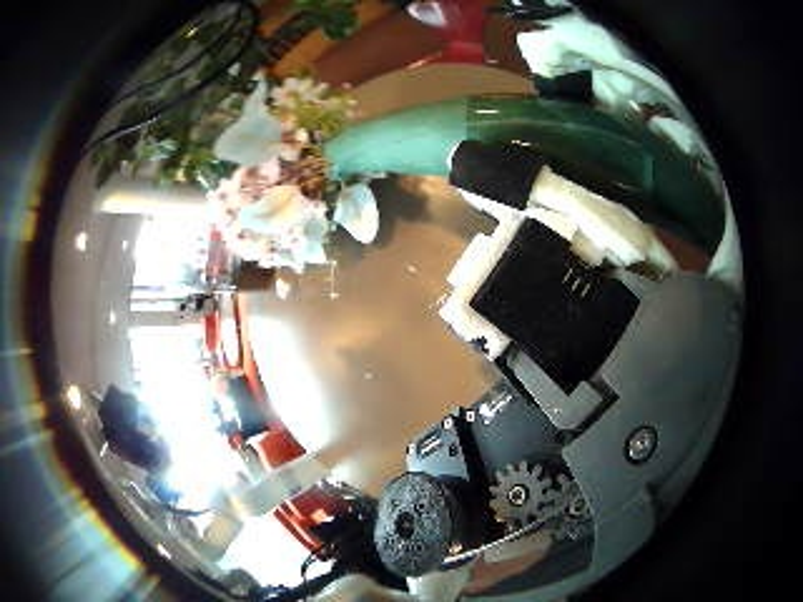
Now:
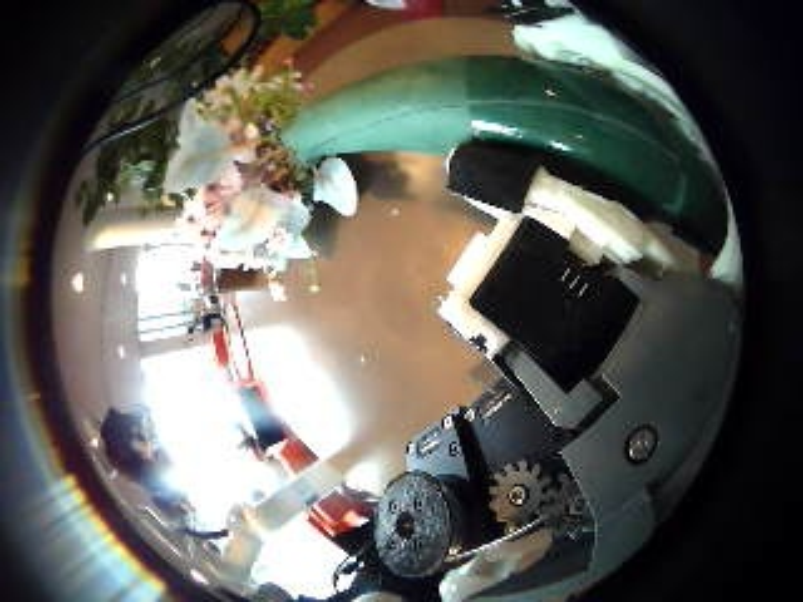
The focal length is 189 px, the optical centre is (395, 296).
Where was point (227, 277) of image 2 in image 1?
[246, 278]
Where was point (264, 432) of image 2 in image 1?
[249, 421]
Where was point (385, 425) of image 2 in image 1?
[376, 428]
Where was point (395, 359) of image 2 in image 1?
[393, 380]
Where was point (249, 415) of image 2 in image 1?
[235, 402]
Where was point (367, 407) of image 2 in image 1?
[363, 412]
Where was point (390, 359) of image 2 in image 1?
[389, 379]
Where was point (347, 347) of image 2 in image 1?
[354, 363]
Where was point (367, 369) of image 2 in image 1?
[369, 384]
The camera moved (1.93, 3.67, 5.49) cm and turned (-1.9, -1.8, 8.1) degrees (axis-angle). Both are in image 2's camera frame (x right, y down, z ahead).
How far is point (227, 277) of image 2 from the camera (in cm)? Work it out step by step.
In image 1: (246, 278)
Lens distortion: too large to triangulate
Depth ≈ 31.4 cm
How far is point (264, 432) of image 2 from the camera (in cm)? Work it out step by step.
In image 1: (249, 421)
Lens distortion: too large to triangulate
Depth ≈ 74.3 cm
